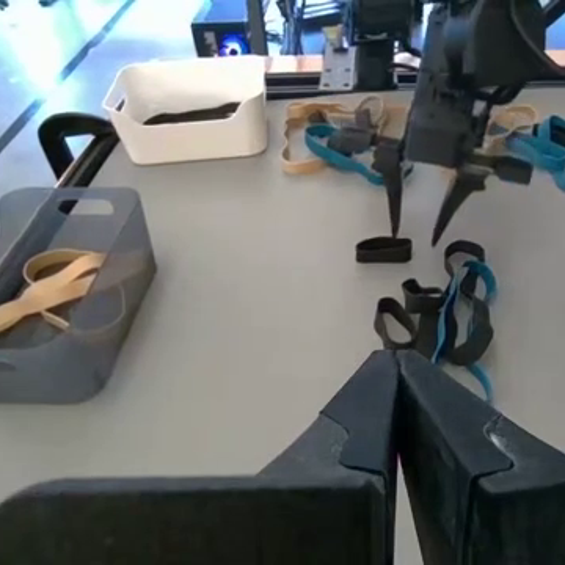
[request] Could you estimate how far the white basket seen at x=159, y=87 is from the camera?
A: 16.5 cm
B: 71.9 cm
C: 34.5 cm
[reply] B
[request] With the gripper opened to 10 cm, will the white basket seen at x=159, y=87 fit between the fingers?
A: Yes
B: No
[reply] B
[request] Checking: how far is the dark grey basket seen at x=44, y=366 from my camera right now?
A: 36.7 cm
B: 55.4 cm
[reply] A
